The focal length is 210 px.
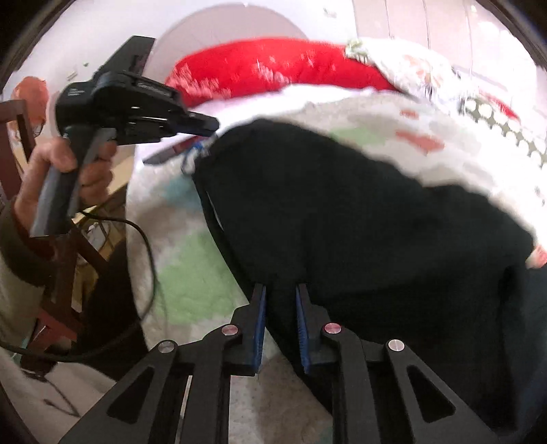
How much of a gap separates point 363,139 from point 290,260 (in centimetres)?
25.0

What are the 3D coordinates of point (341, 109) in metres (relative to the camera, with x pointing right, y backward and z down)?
(0.139, -0.394, -0.281)

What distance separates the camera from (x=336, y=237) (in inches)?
5.38

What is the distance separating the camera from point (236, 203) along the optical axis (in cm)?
17.6

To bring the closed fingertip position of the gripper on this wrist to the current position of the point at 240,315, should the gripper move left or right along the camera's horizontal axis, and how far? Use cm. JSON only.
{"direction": "left", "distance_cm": 1.8}

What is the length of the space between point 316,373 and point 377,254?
0.085m

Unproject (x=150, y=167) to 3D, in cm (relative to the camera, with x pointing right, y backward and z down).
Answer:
(-22.6, -30.9, -12.0)

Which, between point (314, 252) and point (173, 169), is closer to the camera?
point (314, 252)

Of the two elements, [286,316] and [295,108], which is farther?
[295,108]

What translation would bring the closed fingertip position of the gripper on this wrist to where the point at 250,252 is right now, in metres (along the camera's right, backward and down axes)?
(-0.020, -0.014, -0.025)

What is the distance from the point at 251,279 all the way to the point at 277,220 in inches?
1.94

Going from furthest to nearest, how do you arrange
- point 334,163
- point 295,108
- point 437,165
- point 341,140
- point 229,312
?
point 295,108 → point 341,140 → point 437,165 → point 334,163 → point 229,312

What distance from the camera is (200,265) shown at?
0.164m

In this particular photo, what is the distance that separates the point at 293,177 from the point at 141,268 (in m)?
0.169

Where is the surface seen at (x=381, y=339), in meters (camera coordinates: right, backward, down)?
(0.058, -0.099, 0.059)

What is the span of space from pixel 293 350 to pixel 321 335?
0.042m

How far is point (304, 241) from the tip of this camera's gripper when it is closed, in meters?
0.038

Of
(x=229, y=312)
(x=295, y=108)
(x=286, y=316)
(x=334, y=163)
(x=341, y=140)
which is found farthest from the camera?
(x=295, y=108)

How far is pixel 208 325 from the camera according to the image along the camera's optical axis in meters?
0.129

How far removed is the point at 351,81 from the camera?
21.51 inches

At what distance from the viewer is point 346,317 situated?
109 millimetres

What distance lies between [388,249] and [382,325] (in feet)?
0.159

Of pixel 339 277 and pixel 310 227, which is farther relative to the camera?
pixel 310 227

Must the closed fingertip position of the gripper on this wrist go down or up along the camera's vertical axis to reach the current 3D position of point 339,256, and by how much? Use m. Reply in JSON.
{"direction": "up", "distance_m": 0.023}

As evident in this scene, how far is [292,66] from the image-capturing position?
21.20 inches

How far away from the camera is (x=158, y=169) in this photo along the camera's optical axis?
29.8cm

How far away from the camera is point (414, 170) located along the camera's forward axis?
21.2 cm
